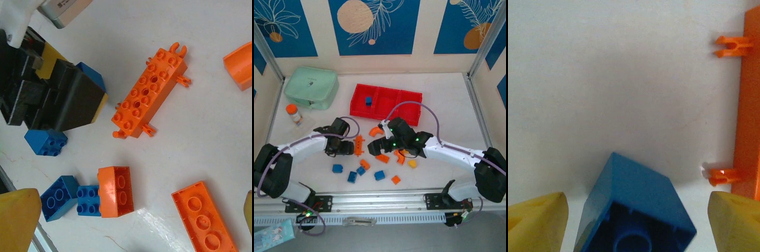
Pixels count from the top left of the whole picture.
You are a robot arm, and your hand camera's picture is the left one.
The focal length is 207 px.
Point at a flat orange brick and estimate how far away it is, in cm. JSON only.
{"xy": [204, 215], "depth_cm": 17.6}
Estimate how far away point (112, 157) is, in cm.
24.2
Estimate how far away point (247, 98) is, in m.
0.189
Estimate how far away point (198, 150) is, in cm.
20.0
